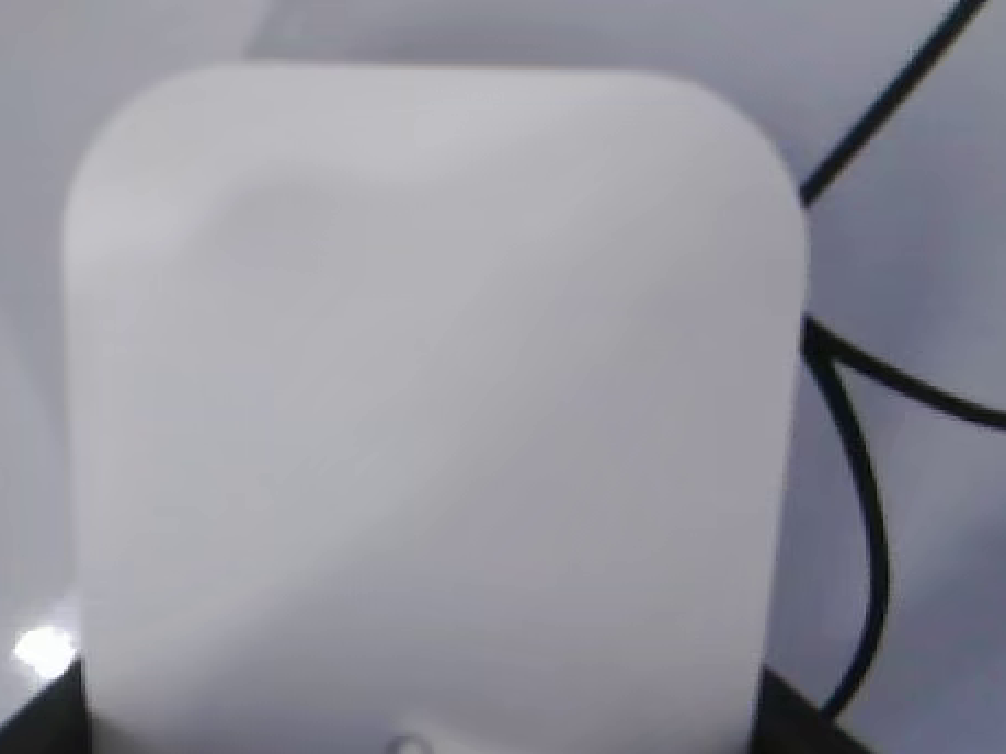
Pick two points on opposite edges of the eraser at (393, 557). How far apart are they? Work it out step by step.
Physical span ≈ 6.0 cm
Opposite edges: (77, 557), (774, 557)
Span in pixels = 774 - 77 = 697 px
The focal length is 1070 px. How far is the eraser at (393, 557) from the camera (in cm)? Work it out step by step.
Depth = focal length × physical span / span in pixels = 1070 × 6.0 / 697 = 9.2 cm
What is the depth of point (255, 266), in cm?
8.7
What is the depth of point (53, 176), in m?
0.129
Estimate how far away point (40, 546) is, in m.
0.147
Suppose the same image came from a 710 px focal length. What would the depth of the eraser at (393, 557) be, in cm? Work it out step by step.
Depth = focal length × physical span / span in pixels = 710 × 6.0 / 697 = 6.1 cm
